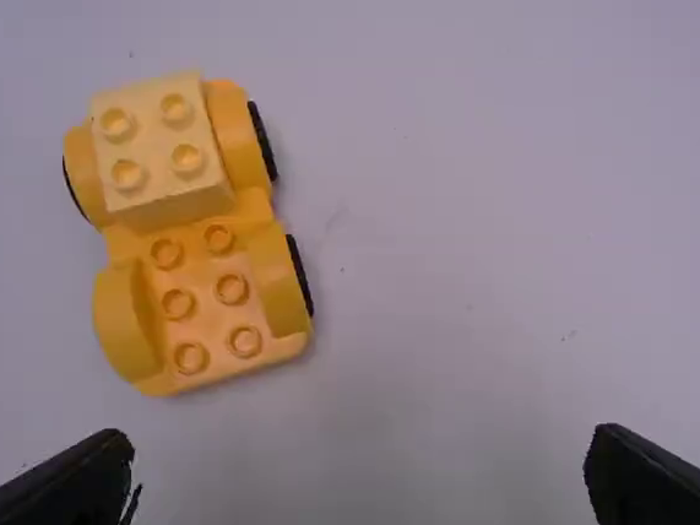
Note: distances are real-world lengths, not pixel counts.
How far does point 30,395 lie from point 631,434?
0.167m

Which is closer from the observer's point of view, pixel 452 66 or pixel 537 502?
pixel 537 502

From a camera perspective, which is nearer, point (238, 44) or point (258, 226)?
point (258, 226)

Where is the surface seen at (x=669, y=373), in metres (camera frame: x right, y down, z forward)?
(0.107, 0.037, 0.156)

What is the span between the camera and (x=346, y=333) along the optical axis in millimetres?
158

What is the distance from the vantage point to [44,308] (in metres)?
0.159

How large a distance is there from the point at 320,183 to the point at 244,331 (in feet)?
0.206

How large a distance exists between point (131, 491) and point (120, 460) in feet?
0.212

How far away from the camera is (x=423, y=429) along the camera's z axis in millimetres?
150

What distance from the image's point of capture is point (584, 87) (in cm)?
18.6

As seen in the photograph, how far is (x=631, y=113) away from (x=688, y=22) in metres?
0.052

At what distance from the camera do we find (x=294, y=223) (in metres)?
0.168

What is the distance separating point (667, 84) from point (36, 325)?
247 mm

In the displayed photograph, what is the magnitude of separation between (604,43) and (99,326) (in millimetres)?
208

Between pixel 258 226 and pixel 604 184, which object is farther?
pixel 604 184

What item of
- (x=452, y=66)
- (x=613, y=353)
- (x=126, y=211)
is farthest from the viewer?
(x=452, y=66)

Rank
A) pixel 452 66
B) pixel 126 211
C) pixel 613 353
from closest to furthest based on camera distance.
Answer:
pixel 126 211 → pixel 613 353 → pixel 452 66

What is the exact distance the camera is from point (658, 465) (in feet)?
0.234

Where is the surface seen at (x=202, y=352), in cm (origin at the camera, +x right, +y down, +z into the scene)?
(-4.1, 2.5, 13.4)

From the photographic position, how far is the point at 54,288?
16.1cm

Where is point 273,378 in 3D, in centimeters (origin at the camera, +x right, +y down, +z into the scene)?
(-2.4, 3.7, 15.4)

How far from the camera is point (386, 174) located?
6.86 inches

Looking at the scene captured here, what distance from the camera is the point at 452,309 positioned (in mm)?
161
